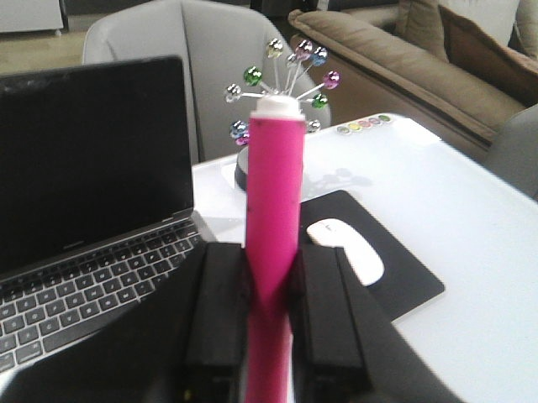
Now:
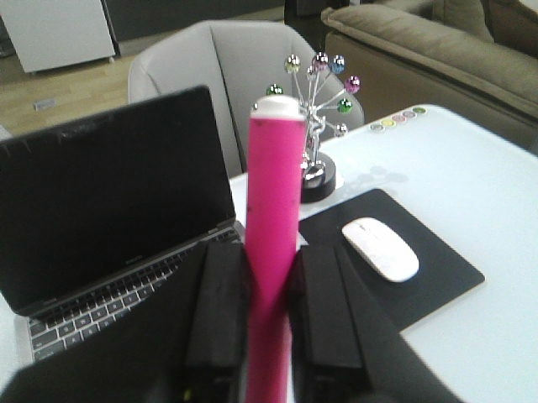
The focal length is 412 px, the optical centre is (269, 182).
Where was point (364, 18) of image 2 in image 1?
[331, 24]
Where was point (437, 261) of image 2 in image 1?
[401, 268]
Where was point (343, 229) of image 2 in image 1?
[308, 229]
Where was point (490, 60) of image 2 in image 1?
[447, 80]
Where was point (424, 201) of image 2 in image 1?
[388, 207]
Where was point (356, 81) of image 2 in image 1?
[336, 77]
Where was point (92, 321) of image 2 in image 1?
[19, 312]
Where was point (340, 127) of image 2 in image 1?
[312, 123]
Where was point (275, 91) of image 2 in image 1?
[253, 74]
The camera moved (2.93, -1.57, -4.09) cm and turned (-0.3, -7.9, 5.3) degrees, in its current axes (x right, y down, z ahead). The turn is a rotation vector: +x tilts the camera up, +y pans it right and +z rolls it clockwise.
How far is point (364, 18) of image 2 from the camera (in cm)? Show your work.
In image 1: (331, 24)
Lens distortion: small
Without the rotation = (331, 24) rotated by (0.3, 7.9, -5.3) degrees = (375, 9)
Disparity in x = 375 - 364 = 11 px
Pixels from centre = 375 - 269 = 106 px
Depth = (focal length * move right - pixels from centre * move ahead) / disparity = (412 * 2.93 - 106 * (-4.09)) / 11 = (1207.16 - (-433.54)) / 11 = 1640.7 / 11 = 149.2 cm
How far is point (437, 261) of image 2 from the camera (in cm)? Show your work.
In image 1: (401, 268)
Lens distortion: small
Without the rotation = (401, 268) rotated by (0.3, 7.9, -5.3) degrees = (475, 255)
Disparity in x = 475 - 437 = 38 px
Pixels from centre = 475 - 269 = 206 px
Depth = (focal length * move right - pixels from centre * move ahead) / disparity = (412 * 2.93 - 206 * (-4.09)) / 38 = (1207.16 - (-842.54)) / 38 = 2049.7 / 38 = 53.9 cm
